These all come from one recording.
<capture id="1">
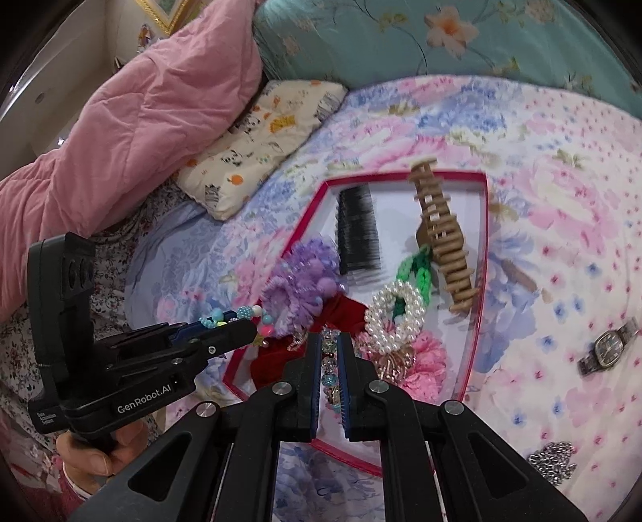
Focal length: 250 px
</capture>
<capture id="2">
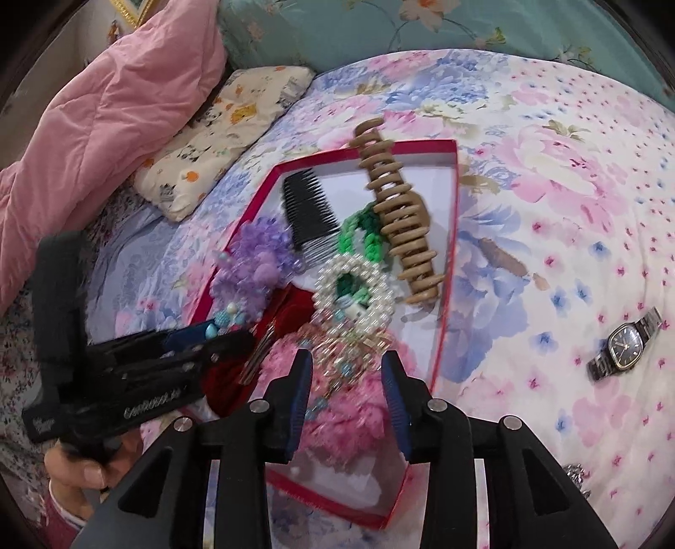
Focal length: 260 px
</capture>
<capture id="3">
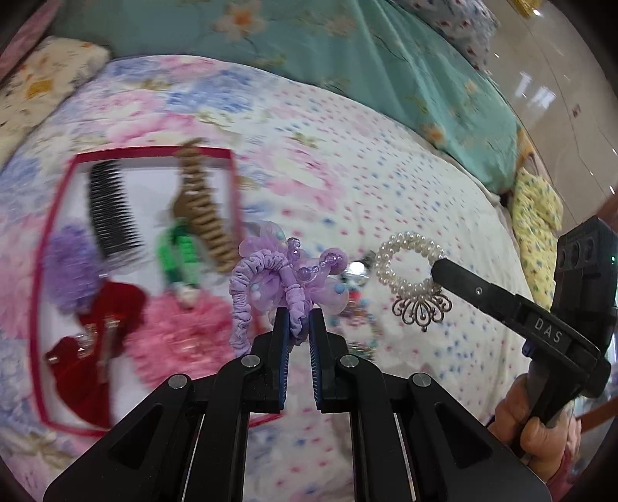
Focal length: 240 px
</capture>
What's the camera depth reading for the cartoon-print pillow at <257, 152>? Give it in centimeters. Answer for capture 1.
47.3 centimetres
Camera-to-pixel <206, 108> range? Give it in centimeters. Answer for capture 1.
40.9 centimetres
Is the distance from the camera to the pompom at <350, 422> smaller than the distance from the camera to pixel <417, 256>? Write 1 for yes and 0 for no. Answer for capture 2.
1
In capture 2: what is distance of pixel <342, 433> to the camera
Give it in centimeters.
12.0 centimetres
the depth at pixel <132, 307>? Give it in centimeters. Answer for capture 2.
32.8 centimetres
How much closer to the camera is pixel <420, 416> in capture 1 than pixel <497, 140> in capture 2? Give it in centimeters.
13.0 centimetres
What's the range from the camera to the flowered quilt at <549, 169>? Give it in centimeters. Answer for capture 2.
16.0 centimetres
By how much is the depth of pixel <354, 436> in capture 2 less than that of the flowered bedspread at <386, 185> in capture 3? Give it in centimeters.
27.8 centimetres
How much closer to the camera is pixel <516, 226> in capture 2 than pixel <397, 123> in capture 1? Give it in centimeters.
20.2 centimetres
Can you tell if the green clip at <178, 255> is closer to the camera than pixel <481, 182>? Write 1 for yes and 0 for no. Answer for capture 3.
1
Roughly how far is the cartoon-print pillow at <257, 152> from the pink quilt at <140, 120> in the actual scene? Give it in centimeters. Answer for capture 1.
29.3 centimetres
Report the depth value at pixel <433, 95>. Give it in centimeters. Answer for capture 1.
32.5 centimetres
